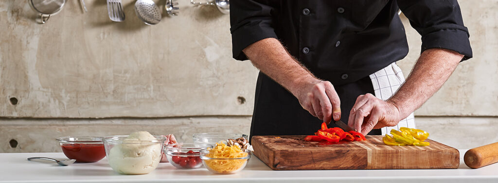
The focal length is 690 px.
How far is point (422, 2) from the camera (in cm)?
259.8
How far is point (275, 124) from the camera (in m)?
2.859
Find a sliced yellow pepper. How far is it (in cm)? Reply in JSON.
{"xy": [407, 137], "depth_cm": 217.6}
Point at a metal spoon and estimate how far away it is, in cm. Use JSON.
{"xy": [57, 161], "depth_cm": 208.8}
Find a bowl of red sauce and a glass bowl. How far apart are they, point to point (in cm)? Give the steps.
Bowl of red sauce: at (82, 148), depth ~ 209.8 cm
Glass bowl: at (133, 154), depth ~ 190.7 cm
Offset across the image ~ 18.7 cm
Depth offset = 209.8 - 190.7 = 19.1 cm
Straight-line distance = sqrt(offset across the image**2 + depth offset**2) = sqrt(18.7**2 + 19.1**2) = 26.7 cm
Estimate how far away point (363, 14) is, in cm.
265.4
